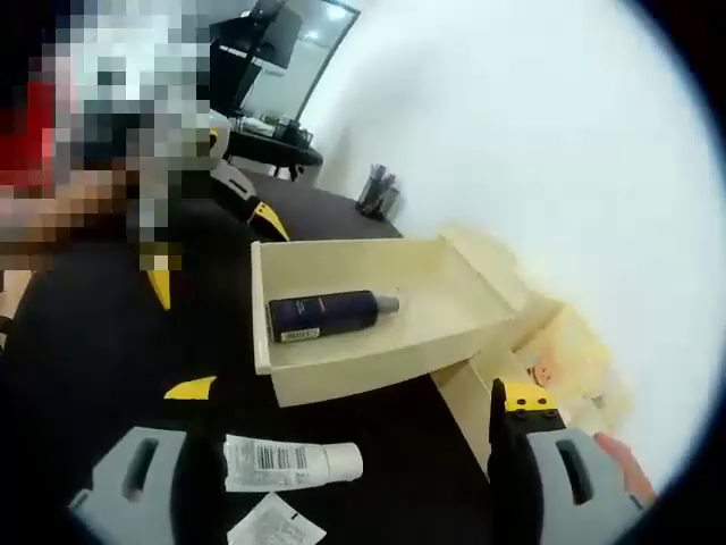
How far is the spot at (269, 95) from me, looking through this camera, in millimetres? 1709
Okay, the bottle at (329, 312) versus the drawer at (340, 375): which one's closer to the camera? drawer
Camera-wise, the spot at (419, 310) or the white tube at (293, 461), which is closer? white tube at (293, 461)
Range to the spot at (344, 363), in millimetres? 127
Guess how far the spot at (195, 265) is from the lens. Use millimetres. 218
